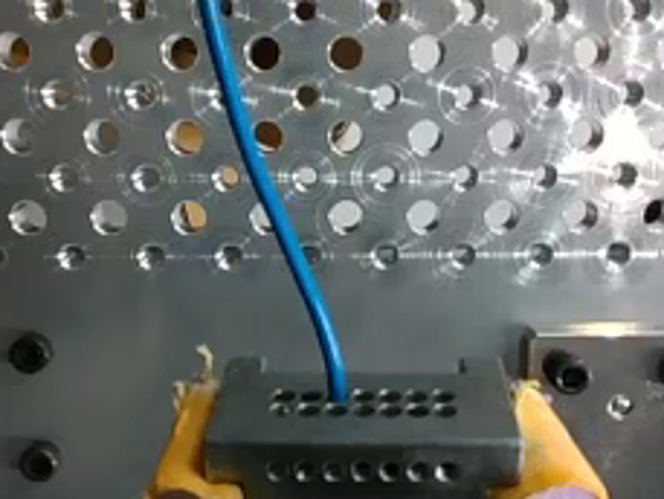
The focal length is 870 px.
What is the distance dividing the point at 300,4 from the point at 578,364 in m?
0.114

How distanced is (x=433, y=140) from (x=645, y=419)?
93 mm

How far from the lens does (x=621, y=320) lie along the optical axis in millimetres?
230

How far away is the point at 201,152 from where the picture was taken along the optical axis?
22.0cm

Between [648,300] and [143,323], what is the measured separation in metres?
0.133

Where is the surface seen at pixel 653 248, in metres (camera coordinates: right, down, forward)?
(0.084, 0.000, 0.226)

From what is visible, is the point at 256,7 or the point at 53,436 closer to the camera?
the point at 256,7

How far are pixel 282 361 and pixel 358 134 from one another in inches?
2.46

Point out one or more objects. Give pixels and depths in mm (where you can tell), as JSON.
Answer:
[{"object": "blue cable", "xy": [259, 172]}, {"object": "connector", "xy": [363, 433]}, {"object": "plain metal plate", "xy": [621, 410], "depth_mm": 230}, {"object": "perforated bench", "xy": [627, 143], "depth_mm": 220}]

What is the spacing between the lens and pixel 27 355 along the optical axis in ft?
0.746

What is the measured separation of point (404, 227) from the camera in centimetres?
22.4

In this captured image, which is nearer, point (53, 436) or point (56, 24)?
point (56, 24)

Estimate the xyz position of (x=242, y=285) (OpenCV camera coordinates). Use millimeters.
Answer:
(-23, 9, 227)

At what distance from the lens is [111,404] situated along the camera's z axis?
0.233 metres

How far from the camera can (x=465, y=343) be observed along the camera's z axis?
23.1 centimetres

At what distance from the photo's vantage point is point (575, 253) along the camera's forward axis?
0.226 m

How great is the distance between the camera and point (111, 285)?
0.227 metres
